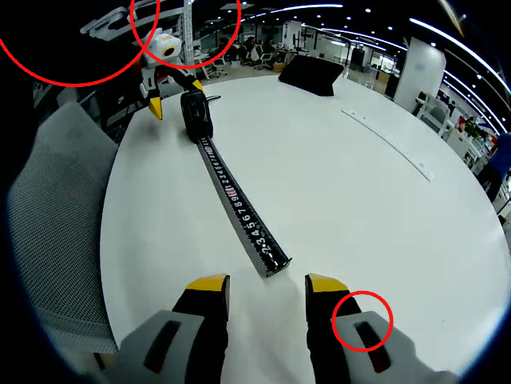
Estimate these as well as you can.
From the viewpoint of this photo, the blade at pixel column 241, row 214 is 174 millimeters away.
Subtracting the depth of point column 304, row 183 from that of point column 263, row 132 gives 77 millimeters.
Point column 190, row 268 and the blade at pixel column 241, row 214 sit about 77 millimeters from each other.
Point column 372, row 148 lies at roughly 279 millimeters from the camera.
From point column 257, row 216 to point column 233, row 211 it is 27 millimeters.
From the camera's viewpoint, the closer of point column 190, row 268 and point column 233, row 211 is point column 190, row 268.
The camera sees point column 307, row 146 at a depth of 270 millimeters.
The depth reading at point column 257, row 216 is 173 millimeters.
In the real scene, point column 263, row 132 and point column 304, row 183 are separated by 137 millimeters, point to point.
